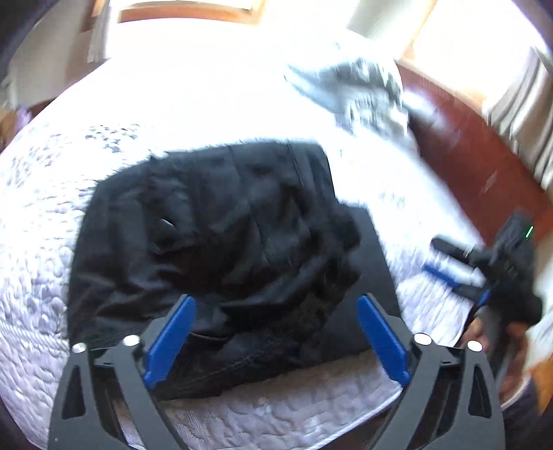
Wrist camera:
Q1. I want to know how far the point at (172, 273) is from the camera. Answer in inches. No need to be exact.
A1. 6 in

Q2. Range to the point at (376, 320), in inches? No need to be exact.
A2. 4 in

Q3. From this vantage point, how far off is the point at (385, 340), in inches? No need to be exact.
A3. 3 in

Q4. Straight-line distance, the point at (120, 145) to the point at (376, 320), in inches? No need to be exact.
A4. 18 in

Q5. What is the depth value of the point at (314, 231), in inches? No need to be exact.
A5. 8 in

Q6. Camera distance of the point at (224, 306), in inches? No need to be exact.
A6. 6 in

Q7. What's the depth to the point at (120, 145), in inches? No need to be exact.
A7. 12 in

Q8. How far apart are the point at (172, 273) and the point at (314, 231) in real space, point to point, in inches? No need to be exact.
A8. 5 in

